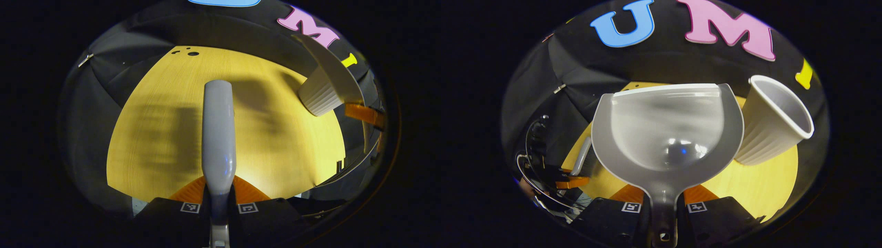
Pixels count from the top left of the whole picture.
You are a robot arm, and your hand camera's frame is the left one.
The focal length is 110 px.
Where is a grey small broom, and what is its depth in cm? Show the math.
Location: (218, 130)
Endpoints: (201, 163), (236, 163)
Size in the image = 236 - 201 = 35 px
Physical size: about 3.4 cm
Distance = focal length * physical size / size in the image = 110 * 3.4 / 35 = 10.7 cm
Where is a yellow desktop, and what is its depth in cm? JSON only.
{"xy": [162, 103], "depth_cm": 26.5}
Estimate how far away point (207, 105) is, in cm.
11.9
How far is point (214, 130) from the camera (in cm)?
11.0
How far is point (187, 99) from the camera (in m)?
0.283
